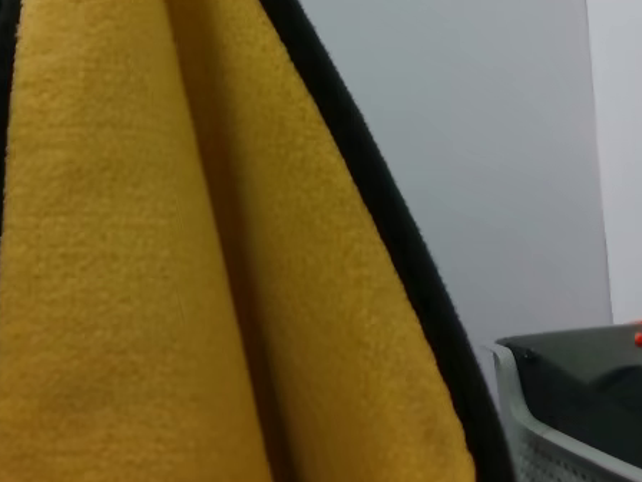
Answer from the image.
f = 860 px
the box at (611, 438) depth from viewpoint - 44.9 cm
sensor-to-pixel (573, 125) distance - 83.1 cm
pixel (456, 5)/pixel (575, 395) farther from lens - pixel (456, 5)
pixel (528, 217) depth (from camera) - 81.7 cm
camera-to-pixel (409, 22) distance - 78.2 cm
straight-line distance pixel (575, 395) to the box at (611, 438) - 6.1 cm
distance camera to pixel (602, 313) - 84.5 cm
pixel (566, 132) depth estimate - 82.8 cm
